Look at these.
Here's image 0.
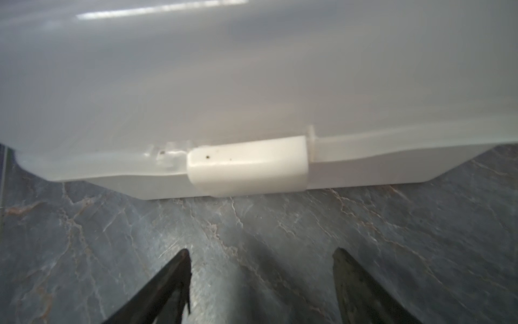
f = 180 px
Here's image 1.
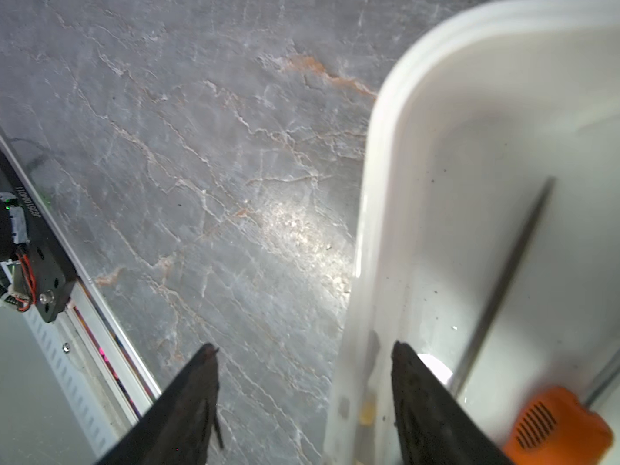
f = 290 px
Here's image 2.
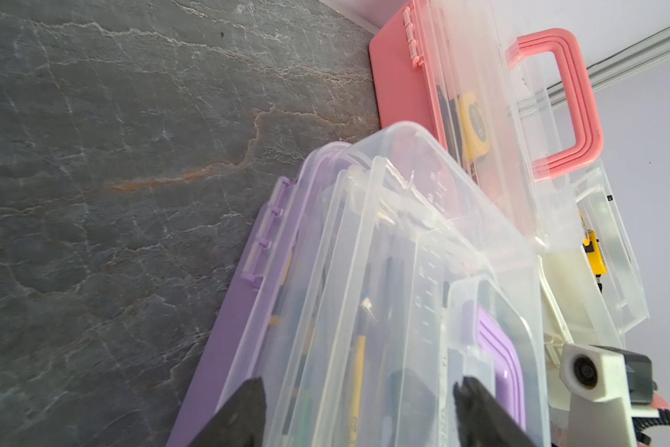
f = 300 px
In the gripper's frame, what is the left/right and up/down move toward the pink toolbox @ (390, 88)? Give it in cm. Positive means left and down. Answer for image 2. (-3.6, -6.5)
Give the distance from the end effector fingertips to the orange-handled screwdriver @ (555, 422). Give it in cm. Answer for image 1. 9.8
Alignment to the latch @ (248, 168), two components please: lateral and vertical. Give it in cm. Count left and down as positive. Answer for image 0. (+0.5, -5.4)
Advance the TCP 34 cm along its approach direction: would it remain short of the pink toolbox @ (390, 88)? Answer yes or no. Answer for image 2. no
